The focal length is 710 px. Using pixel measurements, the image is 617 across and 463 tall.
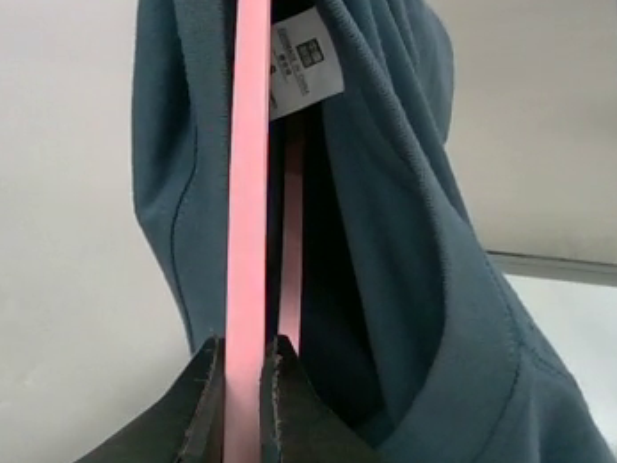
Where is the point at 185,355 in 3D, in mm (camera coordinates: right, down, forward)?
(-155, 156, 875)

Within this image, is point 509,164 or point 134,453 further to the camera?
point 509,164

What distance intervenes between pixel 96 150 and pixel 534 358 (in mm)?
640

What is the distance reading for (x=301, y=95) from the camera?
194mm

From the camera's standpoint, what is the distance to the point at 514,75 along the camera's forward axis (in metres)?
0.721

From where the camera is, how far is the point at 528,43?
69.4 centimetres

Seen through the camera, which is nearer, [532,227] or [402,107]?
[402,107]

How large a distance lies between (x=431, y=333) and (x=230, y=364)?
0.098 metres

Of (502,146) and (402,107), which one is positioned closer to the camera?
(402,107)

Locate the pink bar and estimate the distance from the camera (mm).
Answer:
(255, 100), 155 mm

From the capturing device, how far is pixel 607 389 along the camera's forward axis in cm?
60.8

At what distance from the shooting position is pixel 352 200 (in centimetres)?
19.9

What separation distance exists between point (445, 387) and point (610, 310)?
1.845 ft

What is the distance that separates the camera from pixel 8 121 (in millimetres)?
698

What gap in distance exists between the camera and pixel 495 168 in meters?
0.794

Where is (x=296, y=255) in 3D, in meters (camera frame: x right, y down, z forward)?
(-0.004, 0.008, 0.220)

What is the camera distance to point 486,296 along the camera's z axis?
20.5 cm

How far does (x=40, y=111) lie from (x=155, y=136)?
581mm
